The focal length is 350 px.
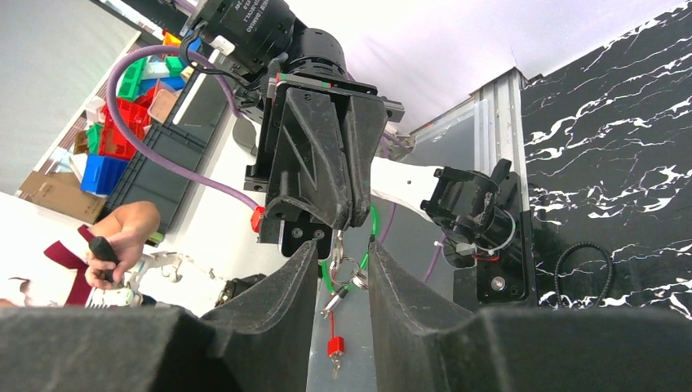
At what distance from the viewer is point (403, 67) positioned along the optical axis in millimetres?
679

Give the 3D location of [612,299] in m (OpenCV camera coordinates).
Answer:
(0.284, 0.106, 0.374)

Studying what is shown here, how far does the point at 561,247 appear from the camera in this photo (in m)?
0.44

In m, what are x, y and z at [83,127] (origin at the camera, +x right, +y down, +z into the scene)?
(-1.680, -0.459, 2.237)

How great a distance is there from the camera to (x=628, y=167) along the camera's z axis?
42.0 cm

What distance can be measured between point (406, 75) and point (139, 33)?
8.976ft

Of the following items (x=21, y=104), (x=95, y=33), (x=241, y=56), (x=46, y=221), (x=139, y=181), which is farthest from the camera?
(x=95, y=33)

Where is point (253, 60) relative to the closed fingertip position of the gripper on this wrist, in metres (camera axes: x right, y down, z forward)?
(-0.064, -0.117, 0.100)

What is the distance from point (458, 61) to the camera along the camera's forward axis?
65.0 cm

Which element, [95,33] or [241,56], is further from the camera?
[95,33]

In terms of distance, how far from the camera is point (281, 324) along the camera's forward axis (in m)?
0.07

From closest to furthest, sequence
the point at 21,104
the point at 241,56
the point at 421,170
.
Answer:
the point at 241,56 < the point at 421,170 < the point at 21,104

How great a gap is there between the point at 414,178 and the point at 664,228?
0.885ft

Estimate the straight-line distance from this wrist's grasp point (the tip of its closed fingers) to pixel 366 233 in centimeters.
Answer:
63.2

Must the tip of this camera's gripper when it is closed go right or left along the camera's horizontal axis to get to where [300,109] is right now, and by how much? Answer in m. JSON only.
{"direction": "left", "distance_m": 0.020}

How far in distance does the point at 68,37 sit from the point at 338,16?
266.4 centimetres

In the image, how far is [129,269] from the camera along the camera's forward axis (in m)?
0.85

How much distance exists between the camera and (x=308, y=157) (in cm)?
18.4

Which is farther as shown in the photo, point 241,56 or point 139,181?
point 139,181

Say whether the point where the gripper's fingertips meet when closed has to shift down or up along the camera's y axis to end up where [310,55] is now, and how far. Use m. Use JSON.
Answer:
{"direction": "up", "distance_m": 0.124}

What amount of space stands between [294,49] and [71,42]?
292.8 centimetres

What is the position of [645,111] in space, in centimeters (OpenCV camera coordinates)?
(37.0, -10.9, 43.2)

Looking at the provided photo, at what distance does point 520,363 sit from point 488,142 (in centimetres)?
64.7

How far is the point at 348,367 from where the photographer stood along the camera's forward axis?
0.65 metres

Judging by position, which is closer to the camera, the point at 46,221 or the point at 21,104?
the point at 46,221

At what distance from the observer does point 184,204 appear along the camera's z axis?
211.3 cm

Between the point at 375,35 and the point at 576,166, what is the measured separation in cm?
39.1
